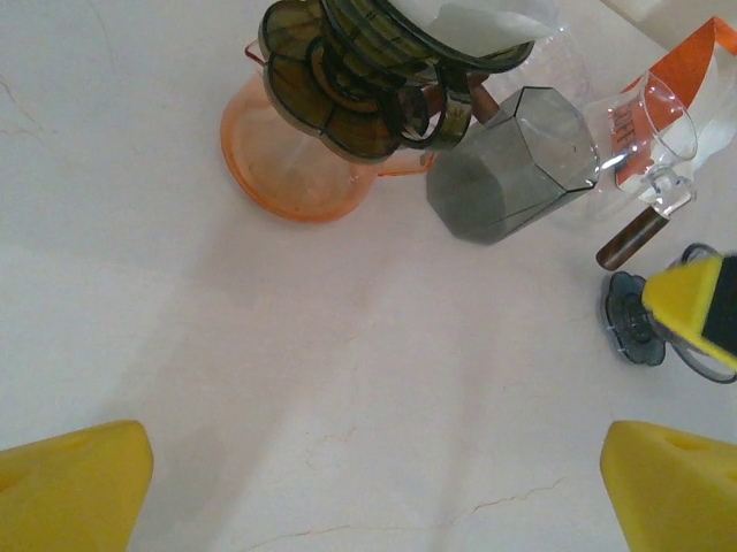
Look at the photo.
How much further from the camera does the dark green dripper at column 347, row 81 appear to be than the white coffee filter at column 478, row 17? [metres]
0.052 m
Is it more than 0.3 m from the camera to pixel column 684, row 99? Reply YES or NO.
YES
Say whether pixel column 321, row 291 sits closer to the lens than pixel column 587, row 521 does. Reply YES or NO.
YES
